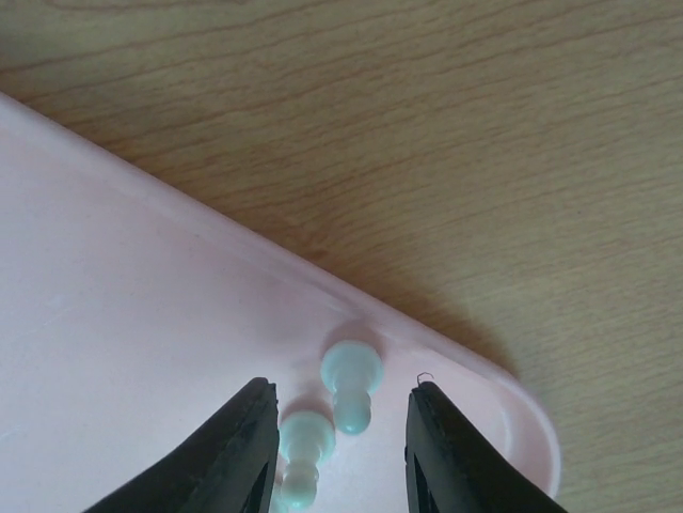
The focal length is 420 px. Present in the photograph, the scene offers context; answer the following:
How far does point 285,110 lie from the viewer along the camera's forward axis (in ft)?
0.310

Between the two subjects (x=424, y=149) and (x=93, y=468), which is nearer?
(x=424, y=149)

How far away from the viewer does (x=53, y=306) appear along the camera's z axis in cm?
10.6

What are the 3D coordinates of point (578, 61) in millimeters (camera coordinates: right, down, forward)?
(52, -43, 91)

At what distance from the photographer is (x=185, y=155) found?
0.097 metres

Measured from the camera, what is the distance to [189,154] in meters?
0.097

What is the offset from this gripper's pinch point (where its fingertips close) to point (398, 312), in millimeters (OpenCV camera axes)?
(13, -20, 8)

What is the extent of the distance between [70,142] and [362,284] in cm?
7.5

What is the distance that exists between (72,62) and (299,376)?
9.2 cm

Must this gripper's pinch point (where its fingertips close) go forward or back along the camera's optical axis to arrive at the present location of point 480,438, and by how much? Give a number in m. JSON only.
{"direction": "back", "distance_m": 0.028}

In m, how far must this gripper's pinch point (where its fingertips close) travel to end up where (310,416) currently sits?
0.022

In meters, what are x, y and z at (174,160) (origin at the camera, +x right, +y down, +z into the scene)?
(-0.039, -0.022, 0.098)

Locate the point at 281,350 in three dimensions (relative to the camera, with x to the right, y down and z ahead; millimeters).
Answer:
(-16, 25, 109)

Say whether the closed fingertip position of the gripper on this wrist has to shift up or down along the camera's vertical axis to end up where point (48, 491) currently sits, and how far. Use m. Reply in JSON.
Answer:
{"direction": "down", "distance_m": 0.035}

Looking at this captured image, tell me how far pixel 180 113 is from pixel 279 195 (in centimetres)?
2.9

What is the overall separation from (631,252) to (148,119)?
12.0 cm

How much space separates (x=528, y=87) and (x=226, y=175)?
2.83 inches

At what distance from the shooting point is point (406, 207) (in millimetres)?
100

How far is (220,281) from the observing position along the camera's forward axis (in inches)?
4.11

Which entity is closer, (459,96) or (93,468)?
(459,96)

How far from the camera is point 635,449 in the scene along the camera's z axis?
0.389 feet

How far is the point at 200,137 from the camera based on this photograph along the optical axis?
0.316 ft

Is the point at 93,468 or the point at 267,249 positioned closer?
the point at 267,249

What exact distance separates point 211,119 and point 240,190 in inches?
0.68

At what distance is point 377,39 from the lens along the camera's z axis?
90 millimetres
